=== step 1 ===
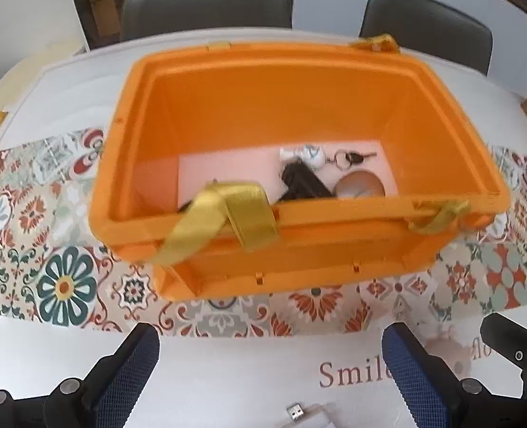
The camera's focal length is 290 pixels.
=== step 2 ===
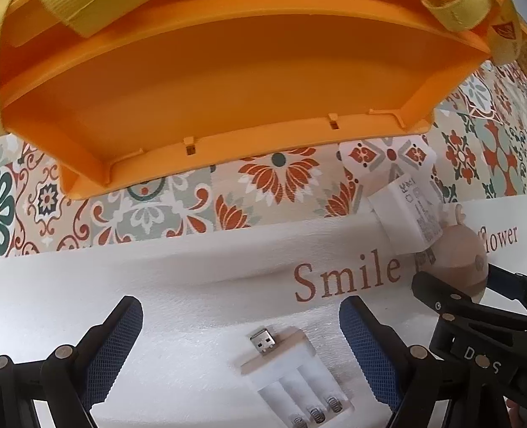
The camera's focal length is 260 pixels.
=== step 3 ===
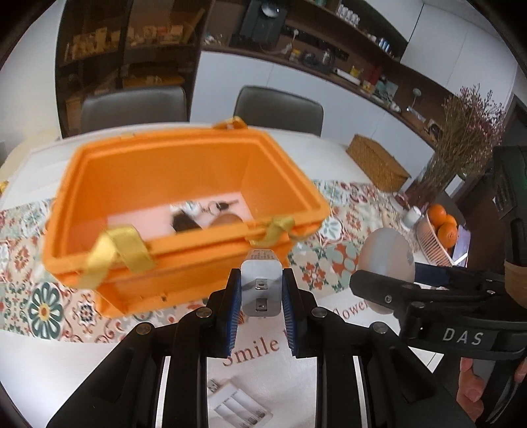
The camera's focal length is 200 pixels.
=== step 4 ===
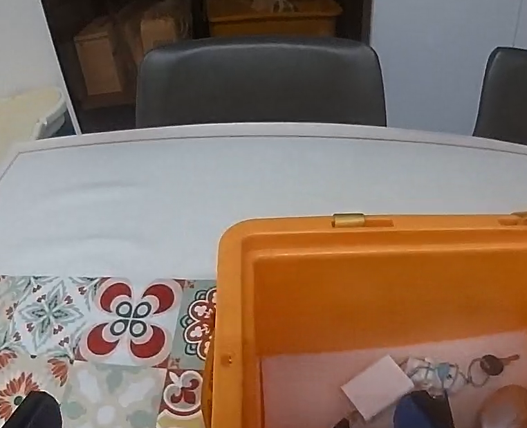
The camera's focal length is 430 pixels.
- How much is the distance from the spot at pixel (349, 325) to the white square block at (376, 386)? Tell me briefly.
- Straight line: 5.2 cm.
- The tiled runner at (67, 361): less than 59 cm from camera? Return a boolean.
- True
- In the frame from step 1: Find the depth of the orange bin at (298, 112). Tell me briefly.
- 30.4 cm or so.
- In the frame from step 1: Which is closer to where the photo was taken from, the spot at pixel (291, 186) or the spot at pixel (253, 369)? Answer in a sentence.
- The spot at pixel (253, 369) is the nearer one.
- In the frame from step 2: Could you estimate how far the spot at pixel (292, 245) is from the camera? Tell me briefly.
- About 16.2 cm from the camera.
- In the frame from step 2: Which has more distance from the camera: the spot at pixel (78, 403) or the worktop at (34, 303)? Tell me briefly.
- Looks like the worktop at (34, 303).
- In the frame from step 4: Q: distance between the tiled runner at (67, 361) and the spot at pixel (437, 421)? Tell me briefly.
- Just about 35.1 cm.
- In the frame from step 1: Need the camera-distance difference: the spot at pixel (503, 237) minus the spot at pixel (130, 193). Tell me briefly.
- 14.1 cm.
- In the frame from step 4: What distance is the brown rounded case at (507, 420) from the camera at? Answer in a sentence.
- It's roughly 25.5 cm from the lens.
